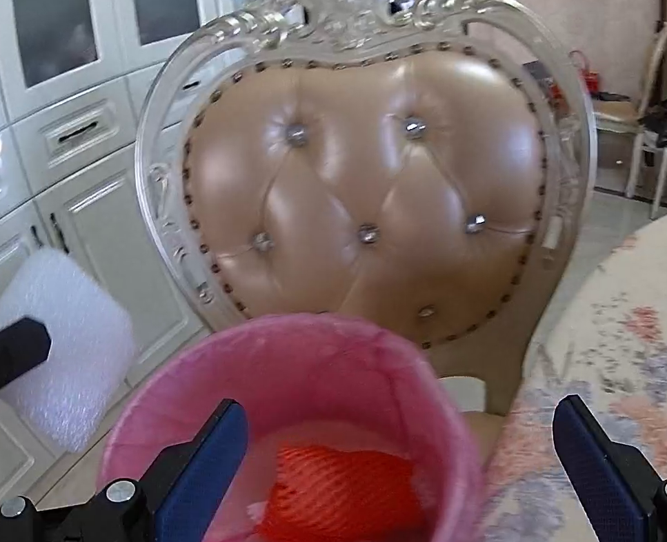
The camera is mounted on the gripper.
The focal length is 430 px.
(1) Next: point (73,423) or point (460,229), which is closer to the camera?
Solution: Point (73,423)
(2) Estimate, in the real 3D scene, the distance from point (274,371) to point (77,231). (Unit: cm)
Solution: 103.7 centimetres
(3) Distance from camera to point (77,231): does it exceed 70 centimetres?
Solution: Yes
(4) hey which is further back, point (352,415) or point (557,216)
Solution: Point (557,216)
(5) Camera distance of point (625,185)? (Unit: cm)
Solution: 221.9 centimetres
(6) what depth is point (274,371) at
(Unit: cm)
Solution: 33.5 centimetres
